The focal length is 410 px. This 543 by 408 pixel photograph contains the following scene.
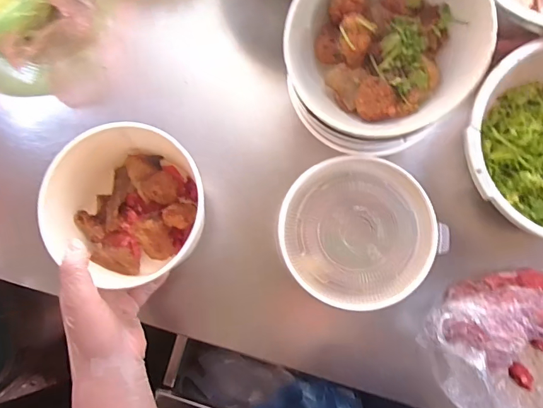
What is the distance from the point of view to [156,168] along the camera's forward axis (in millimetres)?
404

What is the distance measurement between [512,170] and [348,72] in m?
0.208

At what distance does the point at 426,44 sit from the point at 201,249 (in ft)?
1.043

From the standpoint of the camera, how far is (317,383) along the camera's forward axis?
50.3 centimetres

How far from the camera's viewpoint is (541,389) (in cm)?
42.9

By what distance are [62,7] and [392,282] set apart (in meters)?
0.431

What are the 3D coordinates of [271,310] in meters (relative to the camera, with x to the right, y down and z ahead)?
(-0.001, 0.128, 0.496)

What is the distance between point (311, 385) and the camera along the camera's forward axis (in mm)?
504

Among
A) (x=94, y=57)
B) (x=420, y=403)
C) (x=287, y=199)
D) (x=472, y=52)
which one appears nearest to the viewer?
(x=472, y=52)

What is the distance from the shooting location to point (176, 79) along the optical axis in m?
0.485

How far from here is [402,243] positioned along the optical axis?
1.232 feet

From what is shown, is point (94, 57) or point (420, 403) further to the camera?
point (94, 57)

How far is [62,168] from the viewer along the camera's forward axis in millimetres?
344

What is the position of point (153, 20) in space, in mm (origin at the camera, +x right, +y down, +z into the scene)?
(-143, -220, 496)

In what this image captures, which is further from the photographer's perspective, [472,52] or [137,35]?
[137,35]

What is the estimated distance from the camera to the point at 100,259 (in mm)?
372

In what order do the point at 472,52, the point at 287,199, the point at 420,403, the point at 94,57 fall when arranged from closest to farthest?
the point at 472,52, the point at 287,199, the point at 420,403, the point at 94,57

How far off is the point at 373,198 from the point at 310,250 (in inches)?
2.87

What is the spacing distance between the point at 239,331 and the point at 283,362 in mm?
62

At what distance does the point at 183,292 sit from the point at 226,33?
310mm

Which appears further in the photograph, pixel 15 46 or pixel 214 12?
pixel 214 12

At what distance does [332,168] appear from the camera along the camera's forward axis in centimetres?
38.4

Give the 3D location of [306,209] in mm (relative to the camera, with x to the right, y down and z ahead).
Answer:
(30, 5, 381)
